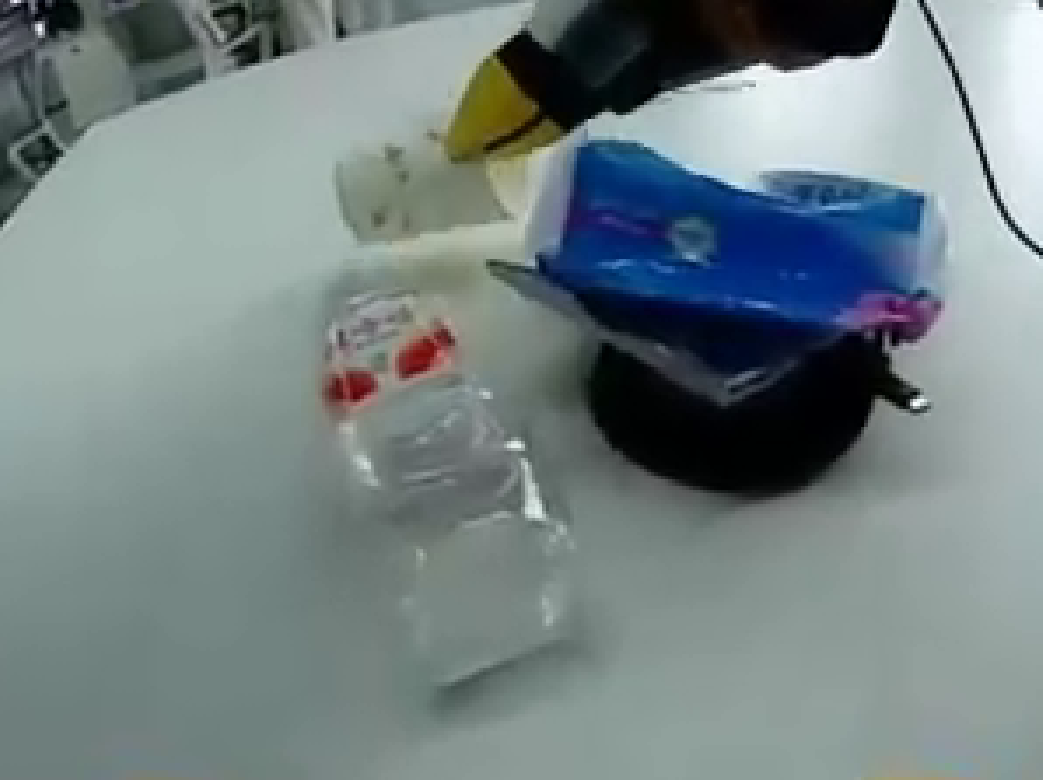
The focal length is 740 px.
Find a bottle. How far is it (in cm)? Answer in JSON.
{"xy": [442, 473], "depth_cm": 19.6}
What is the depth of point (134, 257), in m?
0.447
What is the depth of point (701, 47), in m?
0.255
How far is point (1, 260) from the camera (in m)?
0.524
